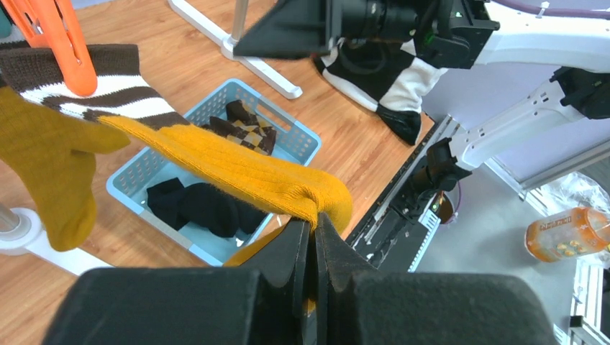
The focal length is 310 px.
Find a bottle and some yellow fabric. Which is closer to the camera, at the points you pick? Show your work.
Bottle: pixel (570, 233), depth ≈ 67.7 cm
Yellow fabric: pixel (286, 188), depth ≈ 13.4 cm
Compare the depths: 13.4 < 67.7
Closer: yellow fabric
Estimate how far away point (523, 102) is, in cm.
49.9
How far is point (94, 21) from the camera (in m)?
0.613
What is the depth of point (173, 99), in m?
0.601
